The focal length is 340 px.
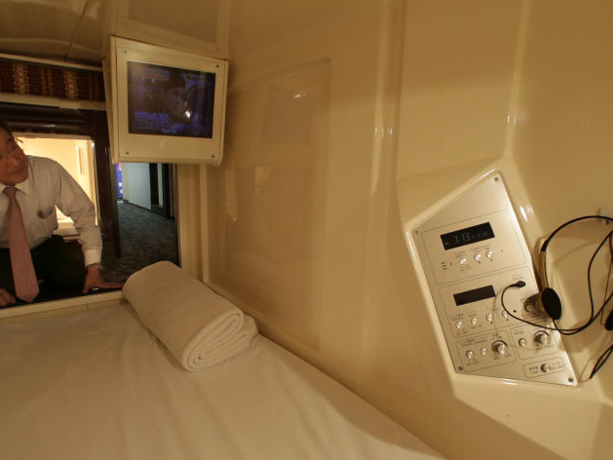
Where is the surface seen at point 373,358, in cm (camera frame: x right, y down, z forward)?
(20, 41, 108)

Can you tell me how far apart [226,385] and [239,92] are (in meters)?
1.26

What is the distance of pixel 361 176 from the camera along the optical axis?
1050 mm

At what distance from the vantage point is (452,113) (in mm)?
862

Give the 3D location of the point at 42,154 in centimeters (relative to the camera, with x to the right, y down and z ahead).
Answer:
(-129, -36, 157)

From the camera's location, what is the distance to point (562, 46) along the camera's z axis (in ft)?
2.38

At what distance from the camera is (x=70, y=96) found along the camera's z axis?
1551 millimetres

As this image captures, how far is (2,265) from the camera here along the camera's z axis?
1508 mm

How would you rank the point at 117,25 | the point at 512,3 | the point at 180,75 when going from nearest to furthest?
1. the point at 512,3
2. the point at 117,25
3. the point at 180,75

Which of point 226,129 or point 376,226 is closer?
point 376,226

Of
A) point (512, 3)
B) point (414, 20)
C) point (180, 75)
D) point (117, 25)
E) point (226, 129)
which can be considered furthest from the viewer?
point (226, 129)

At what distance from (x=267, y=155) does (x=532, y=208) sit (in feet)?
3.16

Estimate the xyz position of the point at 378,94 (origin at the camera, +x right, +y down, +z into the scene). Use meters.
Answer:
(0.19, -0.37, 1.00)

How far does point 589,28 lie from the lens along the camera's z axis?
27.5 inches

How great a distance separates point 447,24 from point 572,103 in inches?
13.0

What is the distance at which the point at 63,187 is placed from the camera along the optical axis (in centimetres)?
163

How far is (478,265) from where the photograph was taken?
81 centimetres

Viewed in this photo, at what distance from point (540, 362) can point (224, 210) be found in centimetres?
146

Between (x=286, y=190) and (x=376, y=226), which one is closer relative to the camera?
(x=376, y=226)

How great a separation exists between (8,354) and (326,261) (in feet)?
4.15

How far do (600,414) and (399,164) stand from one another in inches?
26.1

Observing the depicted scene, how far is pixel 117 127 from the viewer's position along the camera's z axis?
1.32 meters

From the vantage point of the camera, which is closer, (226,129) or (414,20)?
(414,20)
